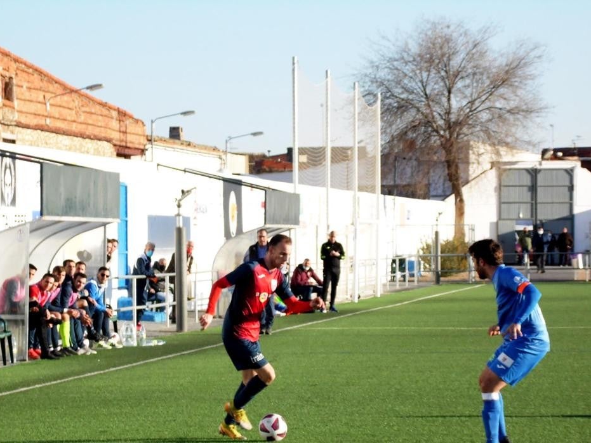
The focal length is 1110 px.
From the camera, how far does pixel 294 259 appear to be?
29.8 meters

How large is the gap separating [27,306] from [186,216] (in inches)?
462

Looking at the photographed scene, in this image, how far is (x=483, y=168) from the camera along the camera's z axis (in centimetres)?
6693

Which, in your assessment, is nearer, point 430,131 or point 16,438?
point 16,438

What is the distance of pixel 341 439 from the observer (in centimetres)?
930

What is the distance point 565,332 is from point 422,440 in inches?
453

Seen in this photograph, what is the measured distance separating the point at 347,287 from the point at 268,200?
800 centimetres

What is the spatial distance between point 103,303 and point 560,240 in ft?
120

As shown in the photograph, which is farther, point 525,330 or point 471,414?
point 471,414

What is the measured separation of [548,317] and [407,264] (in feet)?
51.1

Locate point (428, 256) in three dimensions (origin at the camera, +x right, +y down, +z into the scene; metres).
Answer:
(5.44, 1.44, 45.62)

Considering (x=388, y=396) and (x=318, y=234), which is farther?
(x=318, y=234)

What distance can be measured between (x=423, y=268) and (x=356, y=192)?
17246mm

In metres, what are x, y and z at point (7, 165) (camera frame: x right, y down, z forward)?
(-5.19, -1.01, 20.00)

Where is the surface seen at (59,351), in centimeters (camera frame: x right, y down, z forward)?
(-357, 197, 1687)

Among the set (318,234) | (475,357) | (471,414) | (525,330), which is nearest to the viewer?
(525,330)

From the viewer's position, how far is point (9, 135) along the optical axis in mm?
42465

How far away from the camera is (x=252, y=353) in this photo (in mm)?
9339

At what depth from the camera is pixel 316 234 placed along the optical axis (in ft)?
96.2

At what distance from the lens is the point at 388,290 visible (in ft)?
123

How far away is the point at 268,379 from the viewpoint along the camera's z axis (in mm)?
9357

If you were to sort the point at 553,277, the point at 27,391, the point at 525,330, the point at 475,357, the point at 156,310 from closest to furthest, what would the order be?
1. the point at 525,330
2. the point at 27,391
3. the point at 475,357
4. the point at 156,310
5. the point at 553,277

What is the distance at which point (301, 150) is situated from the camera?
2965cm
